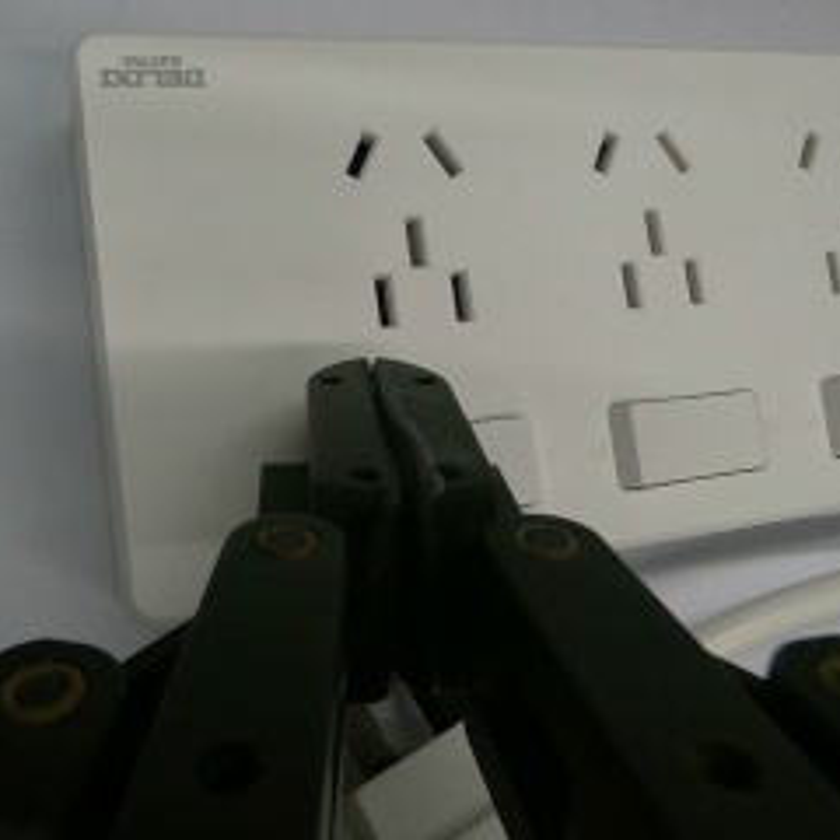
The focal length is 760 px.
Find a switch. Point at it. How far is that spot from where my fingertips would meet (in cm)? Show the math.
Where the fingertips would meet: at (387, 463), depth ~ 11.2 cm
Switch: at (687, 439), depth ~ 12.6 cm
Ahead = object depth - fingertip depth = 12.6 - 11.2 = 1.4 cm
Right of the fingertips ~ 5.1 cm
Down from the fingertips ~ -0.3 cm
Straight-line distance = sqrt(ahead**2 + right**2 + down**2) = sqrt(1.4**2 + 5.1**2 + (-0.3)**2) = 5.3 cm
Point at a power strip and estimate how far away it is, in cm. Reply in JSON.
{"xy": [698, 250], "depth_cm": 13.2}
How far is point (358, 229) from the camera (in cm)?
11.7
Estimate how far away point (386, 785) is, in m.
0.103
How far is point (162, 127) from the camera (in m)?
0.112
